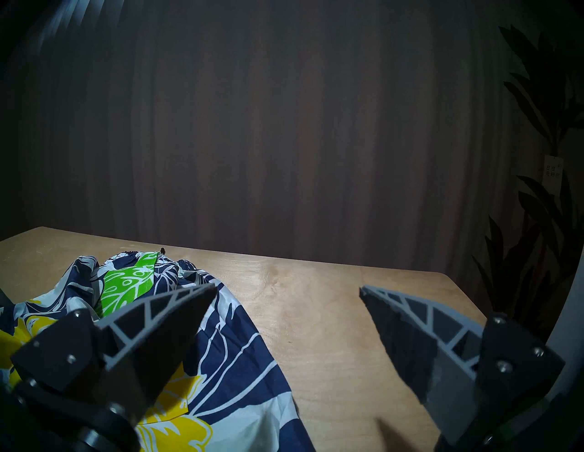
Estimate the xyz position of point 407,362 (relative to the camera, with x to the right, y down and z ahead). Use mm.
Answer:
(43, 50, 72)

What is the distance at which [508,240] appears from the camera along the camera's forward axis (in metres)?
0.790

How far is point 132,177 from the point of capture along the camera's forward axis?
1078 mm

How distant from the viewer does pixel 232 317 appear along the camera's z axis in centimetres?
23.5

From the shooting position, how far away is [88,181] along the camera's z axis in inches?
44.30

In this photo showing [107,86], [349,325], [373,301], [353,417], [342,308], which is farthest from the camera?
[107,86]

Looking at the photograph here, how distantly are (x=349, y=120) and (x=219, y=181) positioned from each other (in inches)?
24.47

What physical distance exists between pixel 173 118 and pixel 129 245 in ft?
2.451

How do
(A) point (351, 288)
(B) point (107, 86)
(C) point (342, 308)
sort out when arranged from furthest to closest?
(B) point (107, 86)
(A) point (351, 288)
(C) point (342, 308)

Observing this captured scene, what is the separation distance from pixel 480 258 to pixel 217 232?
4.030ft

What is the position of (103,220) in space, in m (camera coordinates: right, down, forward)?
(-1.091, -0.021, 1.177)

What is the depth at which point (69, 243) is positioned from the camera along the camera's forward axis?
476 millimetres

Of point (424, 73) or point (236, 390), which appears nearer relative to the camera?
point (236, 390)

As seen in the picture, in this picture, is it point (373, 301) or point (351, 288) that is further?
point (351, 288)

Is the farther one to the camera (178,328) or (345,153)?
(345,153)

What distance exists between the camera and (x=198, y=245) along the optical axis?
1123mm

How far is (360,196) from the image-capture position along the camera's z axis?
3.001 feet

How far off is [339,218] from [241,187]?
1.516ft

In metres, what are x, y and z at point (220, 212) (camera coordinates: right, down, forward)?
(-0.326, -0.053, 1.058)

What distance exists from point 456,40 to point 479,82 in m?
0.195

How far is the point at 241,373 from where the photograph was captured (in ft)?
0.597

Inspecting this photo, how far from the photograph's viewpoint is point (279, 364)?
219mm

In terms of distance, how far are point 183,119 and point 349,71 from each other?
74.9cm
